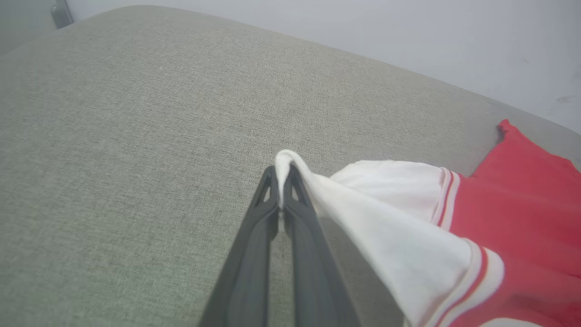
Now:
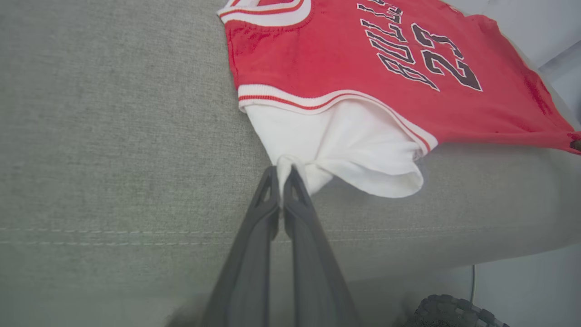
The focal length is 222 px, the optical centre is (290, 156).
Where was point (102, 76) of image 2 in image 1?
[174, 221]
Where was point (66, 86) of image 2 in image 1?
[140, 230]
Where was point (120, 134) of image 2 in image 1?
[177, 289]
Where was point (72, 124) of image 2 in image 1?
[137, 273]
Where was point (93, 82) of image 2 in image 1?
[165, 227]
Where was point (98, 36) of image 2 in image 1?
[179, 176]
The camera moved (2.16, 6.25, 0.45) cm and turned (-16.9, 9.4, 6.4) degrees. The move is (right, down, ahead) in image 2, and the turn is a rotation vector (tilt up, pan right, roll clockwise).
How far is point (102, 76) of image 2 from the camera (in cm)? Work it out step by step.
Match in image 1: (174, 221)
Lens distortion: too large to triangulate
Depth by eye: about 13.8 cm
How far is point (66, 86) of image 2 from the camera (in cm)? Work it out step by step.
Match in image 1: (140, 230)
Lens distortion: too large to triangulate
Depth by eye: about 13.0 cm
